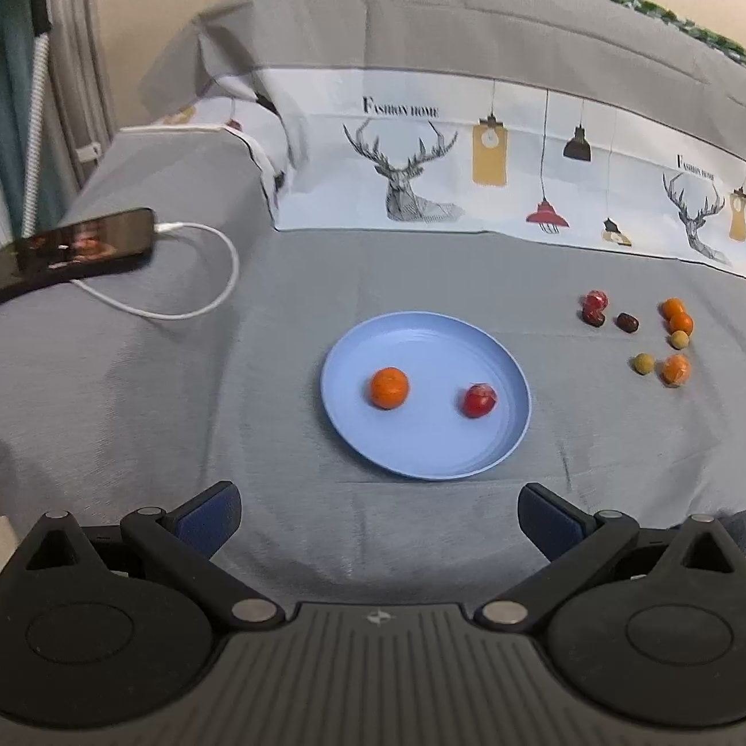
- Pick the item nearer the photo's right edge: the red fruit at (478, 400) or the phone?
- the red fruit
- Would a student be correct in claiming the camera is closer to the phone than to the orange at (388, 387)?
- yes
- Wedging a spacer between the phone and the orange at (388, 387), should it be placed just right or left of the orange at (388, 387) in the image?
- left
- Sweeping upward from the bottom border of the picture, would the red fruit at (478, 400) be reached before the phone?
- yes
- If the image is revealed gradually from the bottom up, which of the phone or the red fruit at (478, 400) appears last?
- the phone
